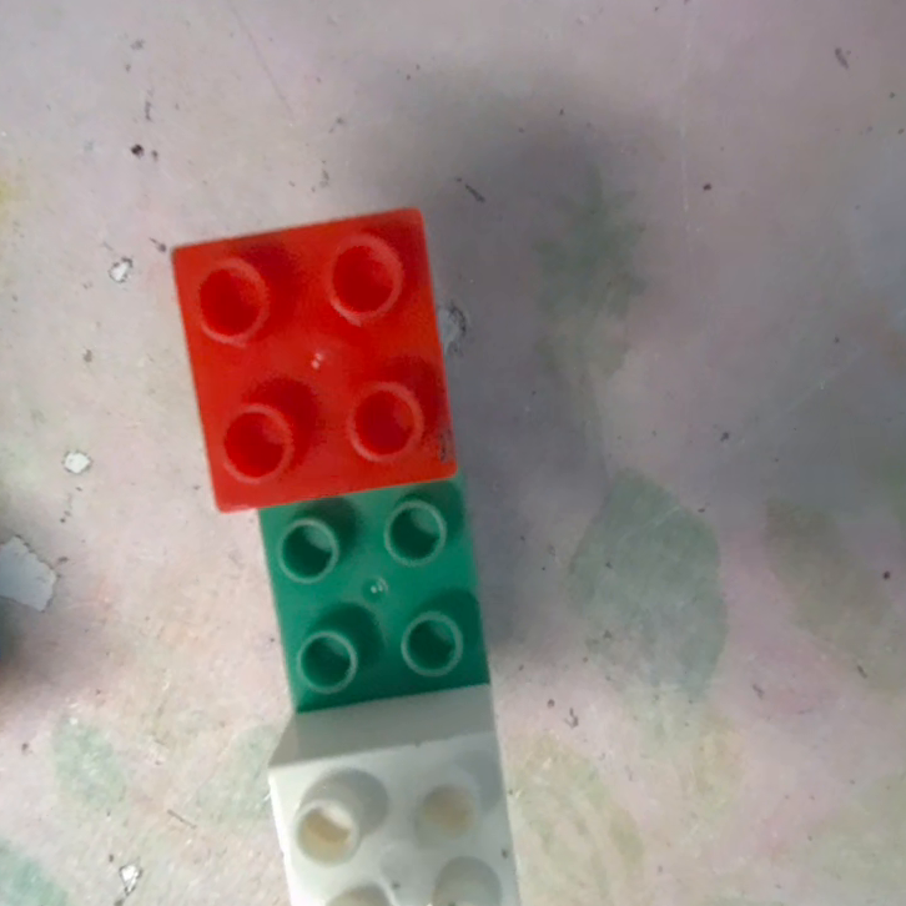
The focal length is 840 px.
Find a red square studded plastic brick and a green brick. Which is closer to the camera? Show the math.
Red square studded plastic brick: at (311, 326), depth ~ 10.5 cm
Green brick: at (370, 560), depth ~ 12.7 cm
Depths: 10.5 < 12.7
Closer: red square studded plastic brick
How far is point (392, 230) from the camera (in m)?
0.104
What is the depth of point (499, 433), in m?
0.166
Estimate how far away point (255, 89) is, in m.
0.158
